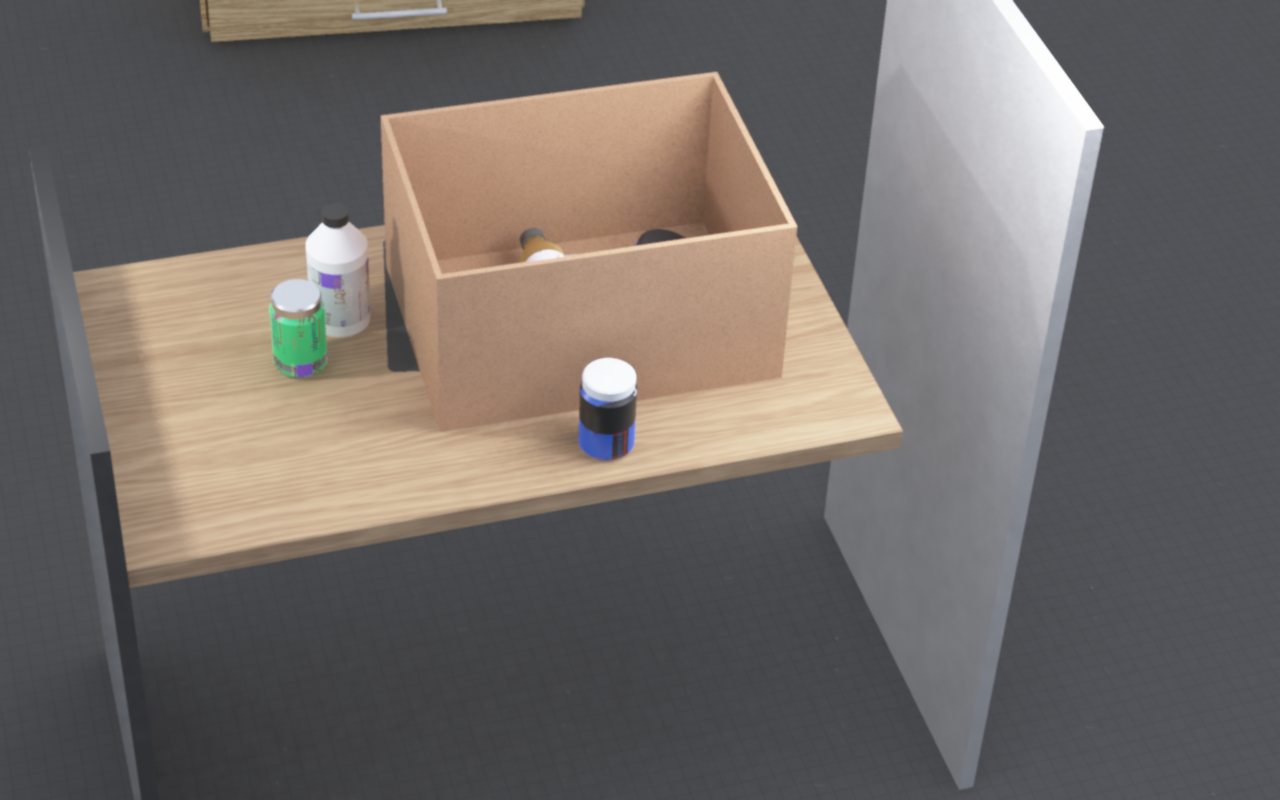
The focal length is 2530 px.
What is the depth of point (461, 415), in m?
2.803
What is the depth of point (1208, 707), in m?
3.444
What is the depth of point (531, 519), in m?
3.663
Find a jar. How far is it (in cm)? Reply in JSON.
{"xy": [607, 409], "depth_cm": 273.0}
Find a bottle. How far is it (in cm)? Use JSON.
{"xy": [340, 271], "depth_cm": 286.0}
